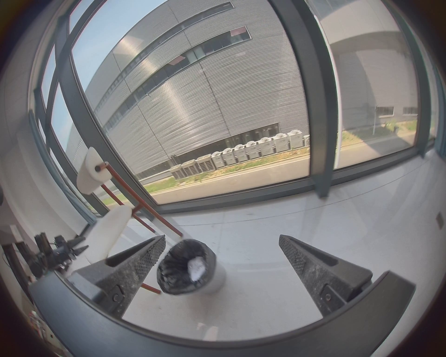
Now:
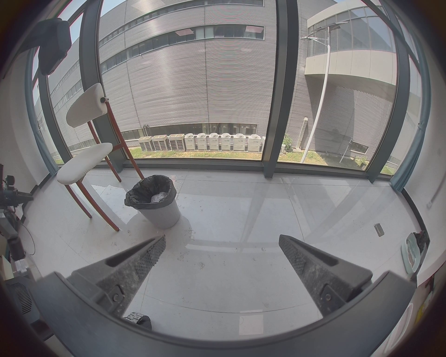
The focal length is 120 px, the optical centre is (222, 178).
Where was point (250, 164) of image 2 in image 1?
[297, 186]
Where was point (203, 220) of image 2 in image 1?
[256, 278]
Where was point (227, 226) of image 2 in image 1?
[287, 281]
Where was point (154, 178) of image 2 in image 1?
[185, 244]
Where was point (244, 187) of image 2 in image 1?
[297, 221]
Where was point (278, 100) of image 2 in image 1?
[317, 97]
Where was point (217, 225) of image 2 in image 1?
[273, 282]
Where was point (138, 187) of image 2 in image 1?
[170, 258]
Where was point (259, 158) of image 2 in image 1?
[305, 174]
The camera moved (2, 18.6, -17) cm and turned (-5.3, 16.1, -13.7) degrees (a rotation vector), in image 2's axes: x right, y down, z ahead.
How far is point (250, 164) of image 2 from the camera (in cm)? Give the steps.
Same point in image 1: (297, 186)
Lens distortion: too large to triangulate
Depth by eye ≈ 100.1 cm
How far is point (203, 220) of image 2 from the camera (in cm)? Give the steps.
Same point in image 1: (256, 278)
Lens distortion: too large to triangulate
Depth by eye ≈ 67.1 cm
